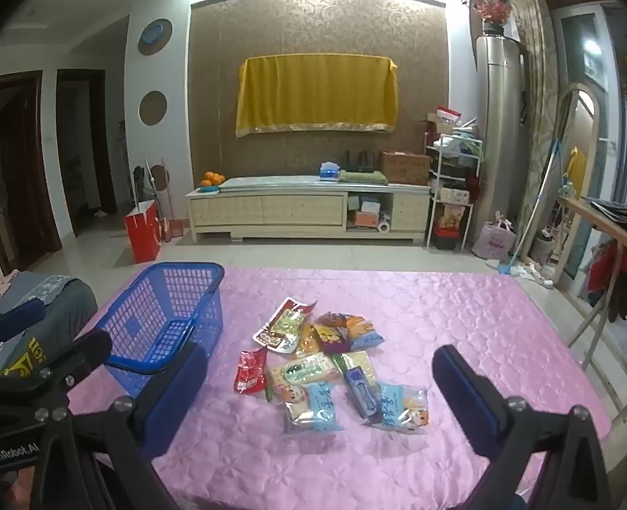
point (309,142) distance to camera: 189.9 centimeters
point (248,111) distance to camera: 172.2 centimeters
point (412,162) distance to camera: 166.2 centimeters
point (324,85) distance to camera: 163.1 centimeters
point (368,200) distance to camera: 176.7 centimeters
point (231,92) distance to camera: 172.3 centimeters
